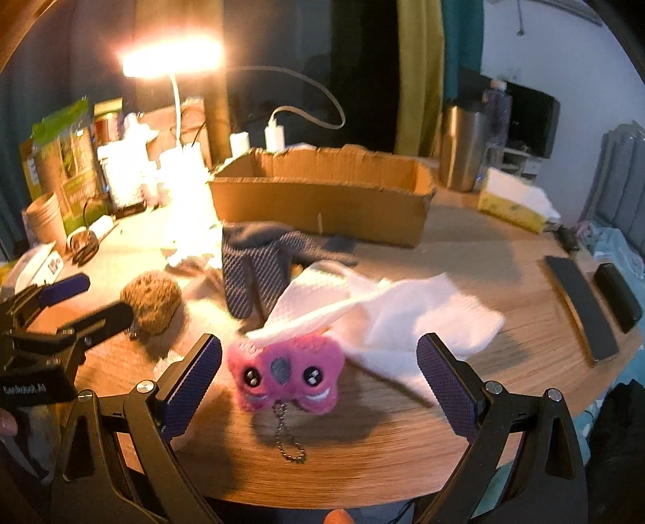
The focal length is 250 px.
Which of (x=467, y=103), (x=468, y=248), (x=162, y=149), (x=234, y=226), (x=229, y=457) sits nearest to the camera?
(x=229, y=457)

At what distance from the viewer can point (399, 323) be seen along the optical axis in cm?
16.4

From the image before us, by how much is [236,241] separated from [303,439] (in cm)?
16.2

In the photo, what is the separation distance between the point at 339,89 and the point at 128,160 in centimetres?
78.4

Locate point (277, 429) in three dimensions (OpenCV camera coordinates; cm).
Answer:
(-2.6, 10.5, 13.0)

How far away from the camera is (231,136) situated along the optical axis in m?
0.415

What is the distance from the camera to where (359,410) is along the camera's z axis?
5.52 inches

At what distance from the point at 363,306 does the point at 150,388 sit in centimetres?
12.9

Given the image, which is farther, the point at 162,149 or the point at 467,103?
the point at 162,149

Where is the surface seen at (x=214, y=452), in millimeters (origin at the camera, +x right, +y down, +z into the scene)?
(-67, 121, 115)

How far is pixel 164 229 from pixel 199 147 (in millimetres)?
229

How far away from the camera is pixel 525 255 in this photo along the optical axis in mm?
245

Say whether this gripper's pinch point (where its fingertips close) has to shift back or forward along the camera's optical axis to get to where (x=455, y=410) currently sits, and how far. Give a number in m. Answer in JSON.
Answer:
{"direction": "back", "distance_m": 0.064}

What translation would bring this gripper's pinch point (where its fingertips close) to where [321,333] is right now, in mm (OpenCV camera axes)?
(1, 12, 37)

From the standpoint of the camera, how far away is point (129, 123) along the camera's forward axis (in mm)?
315

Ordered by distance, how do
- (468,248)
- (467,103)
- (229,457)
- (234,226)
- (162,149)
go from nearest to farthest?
(229,457)
(234,226)
(468,248)
(467,103)
(162,149)

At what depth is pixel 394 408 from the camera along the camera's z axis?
13.9 centimetres

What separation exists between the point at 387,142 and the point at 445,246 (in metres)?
0.863

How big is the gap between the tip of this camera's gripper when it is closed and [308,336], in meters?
0.022

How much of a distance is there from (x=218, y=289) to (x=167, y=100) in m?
0.553

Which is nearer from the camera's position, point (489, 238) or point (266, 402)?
point (266, 402)

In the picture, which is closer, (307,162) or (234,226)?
(234,226)

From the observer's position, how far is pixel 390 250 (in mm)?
265

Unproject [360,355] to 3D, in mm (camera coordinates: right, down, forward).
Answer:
(29, 63, 161)

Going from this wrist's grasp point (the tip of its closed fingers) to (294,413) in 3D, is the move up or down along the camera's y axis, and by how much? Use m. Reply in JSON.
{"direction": "down", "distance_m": 0.061}

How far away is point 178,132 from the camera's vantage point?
0.401 m

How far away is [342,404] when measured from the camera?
144 mm
